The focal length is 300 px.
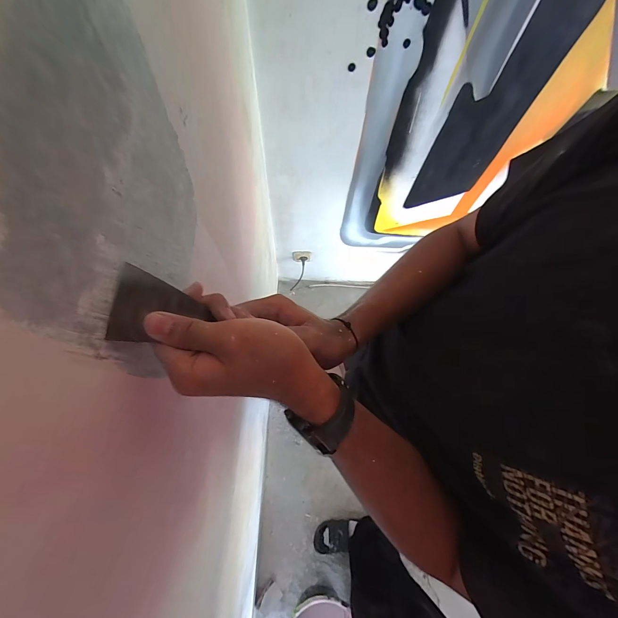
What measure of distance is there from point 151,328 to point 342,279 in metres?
1.467

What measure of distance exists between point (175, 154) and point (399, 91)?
25.00 inches

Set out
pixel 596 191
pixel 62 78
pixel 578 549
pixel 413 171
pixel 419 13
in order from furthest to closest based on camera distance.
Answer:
pixel 413 171, pixel 419 13, pixel 596 191, pixel 578 549, pixel 62 78

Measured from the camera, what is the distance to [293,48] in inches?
22.55

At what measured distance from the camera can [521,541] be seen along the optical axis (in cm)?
20.7

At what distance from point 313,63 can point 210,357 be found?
662mm

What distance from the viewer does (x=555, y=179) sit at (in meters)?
0.256

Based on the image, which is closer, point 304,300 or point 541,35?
point 541,35

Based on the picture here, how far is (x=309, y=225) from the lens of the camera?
1.172 m

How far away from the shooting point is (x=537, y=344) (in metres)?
0.212

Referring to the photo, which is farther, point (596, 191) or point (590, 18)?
point (590, 18)

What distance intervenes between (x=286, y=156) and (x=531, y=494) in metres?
0.871

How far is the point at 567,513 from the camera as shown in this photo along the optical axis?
0.177 m

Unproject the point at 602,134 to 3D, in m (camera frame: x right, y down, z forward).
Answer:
(0.219, -0.130, 0.226)

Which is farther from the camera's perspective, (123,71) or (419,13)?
(419,13)

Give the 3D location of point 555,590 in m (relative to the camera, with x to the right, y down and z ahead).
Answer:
(0.154, 0.176, 0.188)

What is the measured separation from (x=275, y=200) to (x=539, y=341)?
0.938 meters

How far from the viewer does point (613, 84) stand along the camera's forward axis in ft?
2.201

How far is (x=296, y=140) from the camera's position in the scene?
31.29 inches

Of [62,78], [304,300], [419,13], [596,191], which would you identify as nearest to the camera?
[62,78]

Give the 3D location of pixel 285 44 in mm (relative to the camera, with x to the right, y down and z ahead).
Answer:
(-45, -497, 569)

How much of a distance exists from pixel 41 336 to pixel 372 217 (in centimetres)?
109.7

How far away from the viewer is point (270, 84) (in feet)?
2.102
